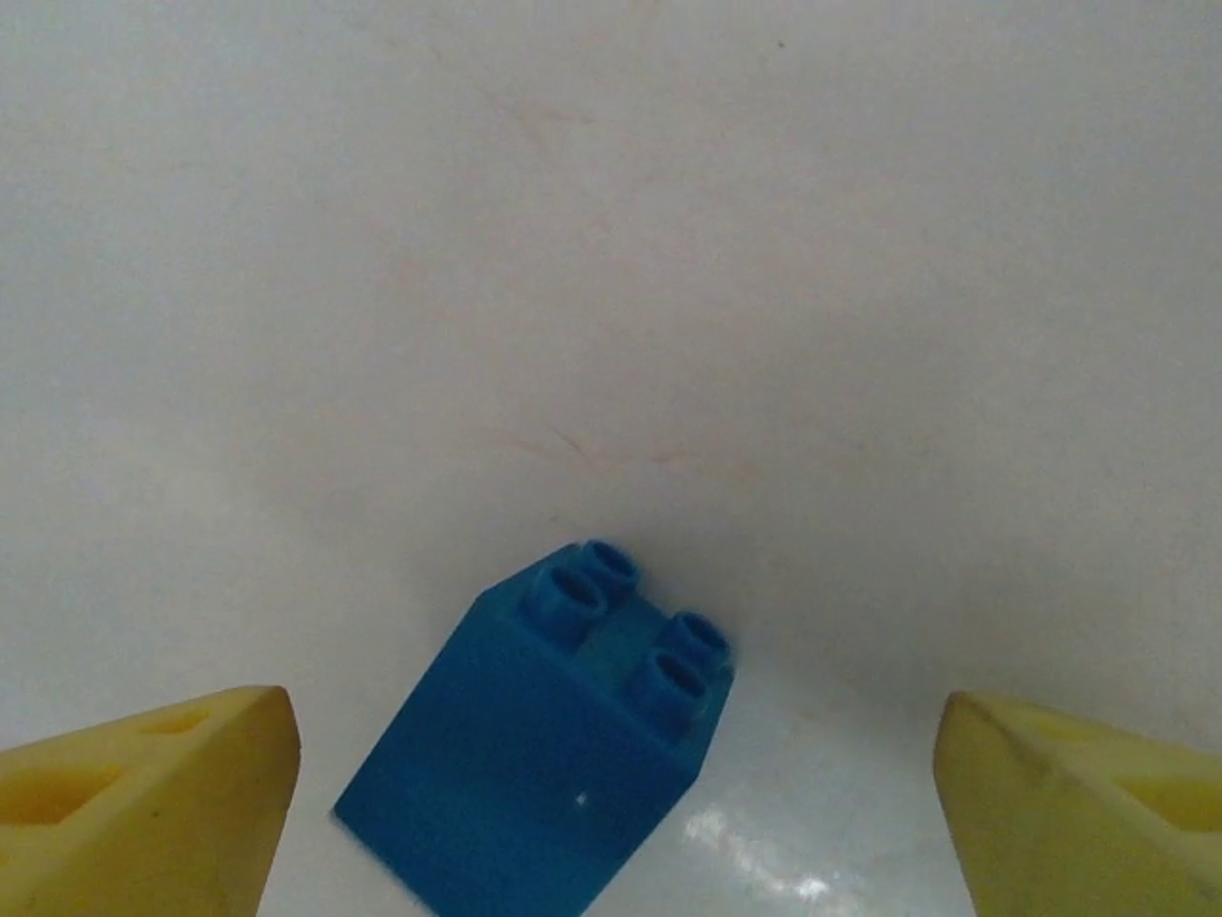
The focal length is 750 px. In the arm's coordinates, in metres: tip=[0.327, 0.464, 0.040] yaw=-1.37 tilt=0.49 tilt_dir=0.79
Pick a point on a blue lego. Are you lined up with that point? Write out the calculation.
Blue lego: pixel (558, 725)
Going straight down, the gripper lands at: (618, 726)
Offset right in the image: about -0.003 m
Offset up in the image: about 0.005 m
Image right, in the arm's axes = (cos(yaw), sin(yaw)) = (cos(-1.37), sin(-1.37)) = (0.199, -0.980)
Image up, in the arm's axes = (-sin(yaw), cos(yaw)) = (0.980, 0.199)
Move = offset right * image right + offset up * image up = -0.003 * (0.199, -0.980) + 0.005 * (0.980, 0.199) = (0.004, 0.004) m
Goal = tip + move = (0.327, 0.464) + (0.004, 0.004) = (0.331, 0.468) m
Length of the move = sqrt(0.004^2 + 0.004^2) = 0.006 m
Lined up (within 0.02 m)? 0.006 < 0.02, so yes
